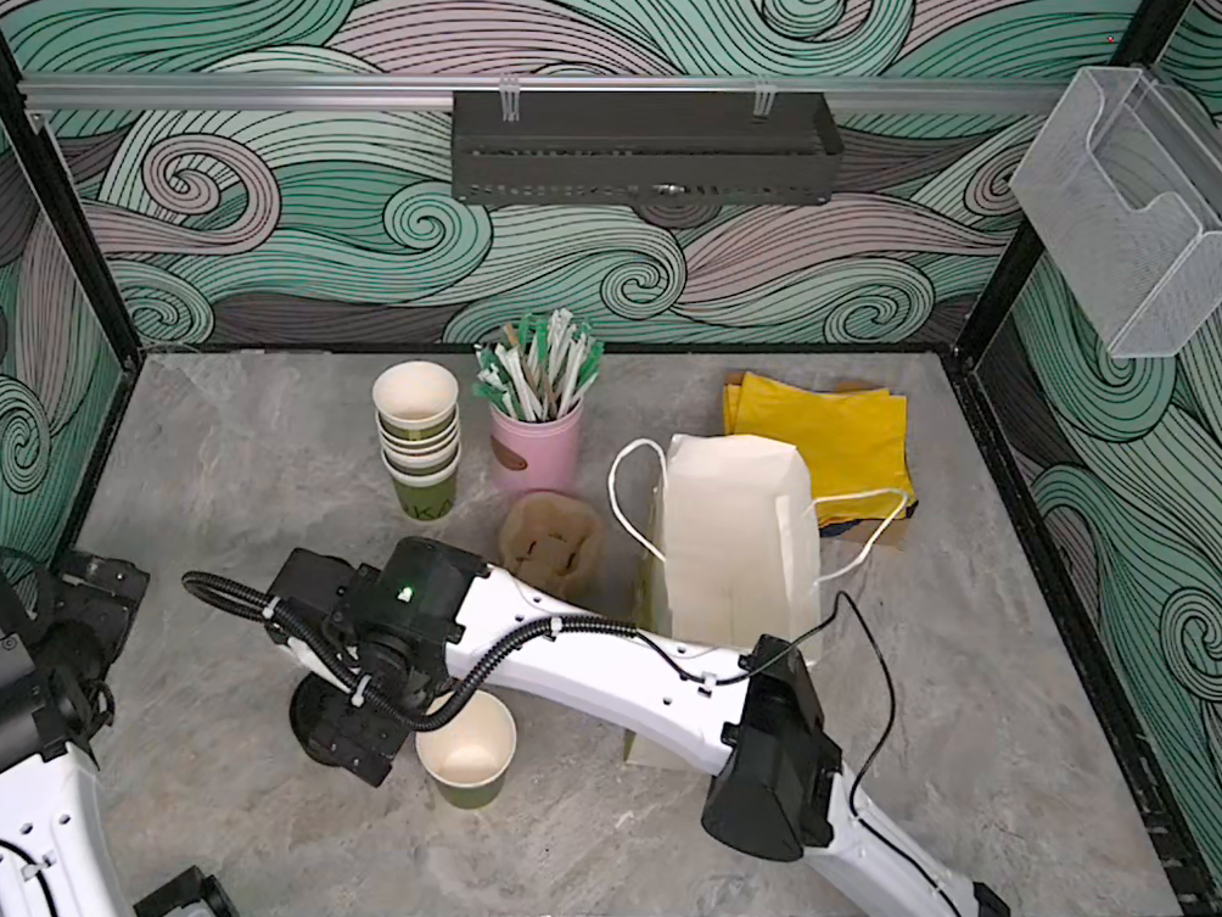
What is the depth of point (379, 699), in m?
0.57
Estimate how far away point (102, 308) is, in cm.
118.8
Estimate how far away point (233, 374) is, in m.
1.21
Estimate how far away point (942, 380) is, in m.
1.20
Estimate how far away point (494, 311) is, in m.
1.22
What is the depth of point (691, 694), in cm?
51.6
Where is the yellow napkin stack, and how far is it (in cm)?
(857, 446), 106.6 cm
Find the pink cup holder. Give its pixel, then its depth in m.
(525, 457), 0.995 m
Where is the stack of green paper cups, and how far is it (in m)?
(416, 403), 0.968 m
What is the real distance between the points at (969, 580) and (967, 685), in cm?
12.9
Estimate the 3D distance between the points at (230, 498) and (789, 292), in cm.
78.8
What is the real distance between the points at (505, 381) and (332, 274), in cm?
39.1
